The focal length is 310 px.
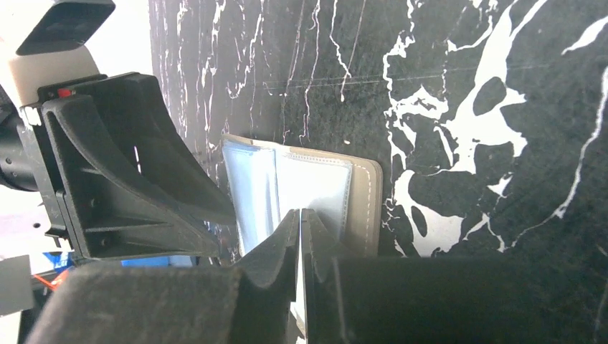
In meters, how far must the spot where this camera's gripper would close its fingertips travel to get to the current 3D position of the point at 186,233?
0.088

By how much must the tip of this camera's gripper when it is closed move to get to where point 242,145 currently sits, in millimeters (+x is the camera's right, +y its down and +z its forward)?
(-39, -39, 55)

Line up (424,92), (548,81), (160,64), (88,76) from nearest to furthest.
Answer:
(548,81) → (424,92) → (88,76) → (160,64)

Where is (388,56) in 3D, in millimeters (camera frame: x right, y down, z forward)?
(28, -39, 102)

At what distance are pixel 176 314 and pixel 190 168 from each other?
0.663 ft

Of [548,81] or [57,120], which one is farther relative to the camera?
[57,120]

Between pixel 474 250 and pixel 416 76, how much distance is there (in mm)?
53

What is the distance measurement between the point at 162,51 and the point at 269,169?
0.396m

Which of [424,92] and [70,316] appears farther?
[424,92]

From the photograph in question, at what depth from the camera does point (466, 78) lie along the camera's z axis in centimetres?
8.1

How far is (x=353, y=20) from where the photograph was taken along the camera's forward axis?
11.3 centimetres

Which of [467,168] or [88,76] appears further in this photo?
[88,76]

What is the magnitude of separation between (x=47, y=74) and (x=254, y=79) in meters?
0.113

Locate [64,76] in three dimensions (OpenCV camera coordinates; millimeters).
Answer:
(-139, -57, 177)

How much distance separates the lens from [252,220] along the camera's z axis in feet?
0.656

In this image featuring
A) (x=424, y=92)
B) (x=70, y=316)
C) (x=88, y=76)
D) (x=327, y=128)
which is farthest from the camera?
(x=88, y=76)

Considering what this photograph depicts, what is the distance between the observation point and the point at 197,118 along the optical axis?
1.109ft

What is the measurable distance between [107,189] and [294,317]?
136 millimetres

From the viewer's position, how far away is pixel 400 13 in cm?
9.5

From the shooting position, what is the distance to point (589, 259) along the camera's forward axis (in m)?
0.065

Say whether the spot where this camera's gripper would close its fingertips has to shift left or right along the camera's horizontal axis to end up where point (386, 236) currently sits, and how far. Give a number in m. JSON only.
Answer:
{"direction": "right", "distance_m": 0.032}

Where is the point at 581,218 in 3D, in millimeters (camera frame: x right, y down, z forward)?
(58, 9, 65)

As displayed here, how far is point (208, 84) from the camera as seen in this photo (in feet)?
0.927

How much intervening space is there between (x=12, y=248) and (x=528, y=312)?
0.513m

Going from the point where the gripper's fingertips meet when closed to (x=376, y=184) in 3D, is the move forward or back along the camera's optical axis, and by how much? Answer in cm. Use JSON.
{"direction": "back", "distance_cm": 3.6}

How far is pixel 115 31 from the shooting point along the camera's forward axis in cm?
57.9

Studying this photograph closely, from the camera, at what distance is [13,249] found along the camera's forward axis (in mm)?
373
